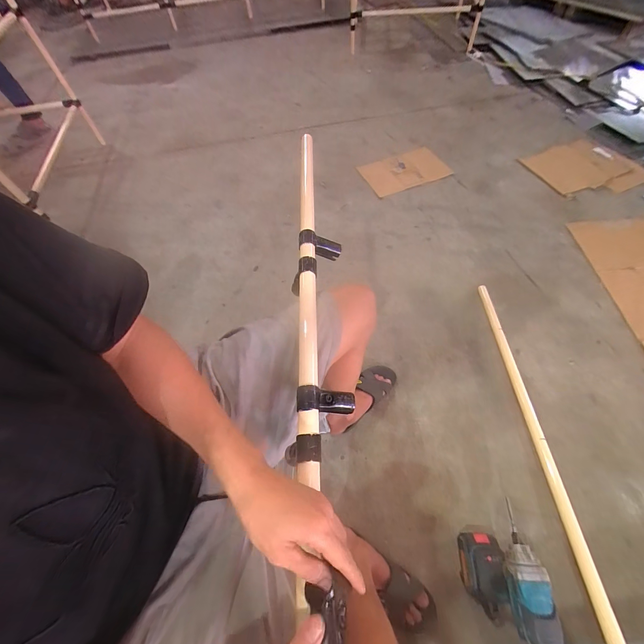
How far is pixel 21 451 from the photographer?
206 mm

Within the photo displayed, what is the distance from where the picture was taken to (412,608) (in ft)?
2.135

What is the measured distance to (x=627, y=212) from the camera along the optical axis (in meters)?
1.283

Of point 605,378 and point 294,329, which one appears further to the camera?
point 605,378

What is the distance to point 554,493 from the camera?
0.695 meters

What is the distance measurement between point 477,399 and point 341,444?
42.9cm

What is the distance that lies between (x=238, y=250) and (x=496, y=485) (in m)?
1.202

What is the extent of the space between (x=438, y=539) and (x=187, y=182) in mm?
1715

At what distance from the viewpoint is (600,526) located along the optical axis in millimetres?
753

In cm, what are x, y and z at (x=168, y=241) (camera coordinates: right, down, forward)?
(-66.3, -34.8, 130.6)

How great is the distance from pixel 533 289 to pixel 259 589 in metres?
1.209

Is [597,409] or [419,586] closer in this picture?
[419,586]

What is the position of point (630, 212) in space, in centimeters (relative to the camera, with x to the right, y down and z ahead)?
(130.5, -46.3, 128.1)

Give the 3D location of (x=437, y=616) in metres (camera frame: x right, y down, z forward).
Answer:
(0.251, 0.641, 0.658)

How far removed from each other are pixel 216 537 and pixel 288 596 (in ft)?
0.365

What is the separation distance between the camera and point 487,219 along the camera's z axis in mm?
1433

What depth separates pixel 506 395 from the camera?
0.905 meters

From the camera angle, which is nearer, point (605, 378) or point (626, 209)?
point (605, 378)

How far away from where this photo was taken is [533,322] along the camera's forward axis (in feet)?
3.310

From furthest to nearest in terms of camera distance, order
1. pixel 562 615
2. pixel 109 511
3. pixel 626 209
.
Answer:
pixel 626 209 > pixel 562 615 > pixel 109 511

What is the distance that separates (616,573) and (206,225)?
167.4 centimetres

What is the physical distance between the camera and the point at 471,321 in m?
1.020

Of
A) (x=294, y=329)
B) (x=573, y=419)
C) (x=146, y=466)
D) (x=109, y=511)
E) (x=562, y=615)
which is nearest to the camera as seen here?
(x=109, y=511)
